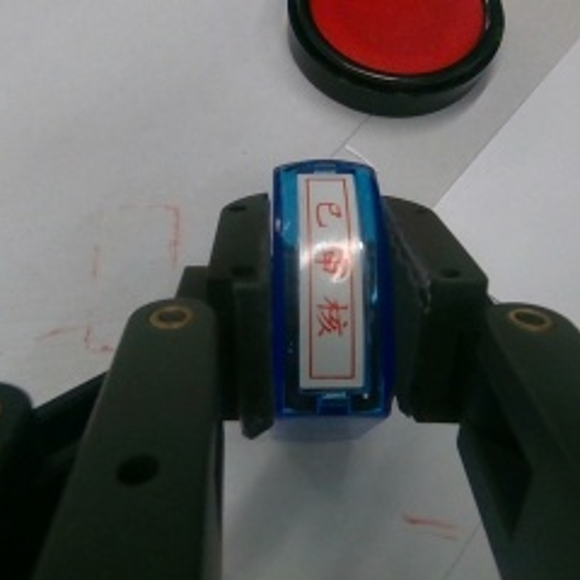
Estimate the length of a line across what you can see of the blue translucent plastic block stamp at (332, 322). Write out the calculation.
True size ≈ 5.8 cm
Endpoints: (330, 160), (334, 435)
Apparent size = √((334 − 330)² + (435 − 160)²) = 275 px
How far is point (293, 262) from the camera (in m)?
0.101
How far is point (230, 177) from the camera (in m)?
0.158
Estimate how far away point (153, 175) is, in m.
0.157
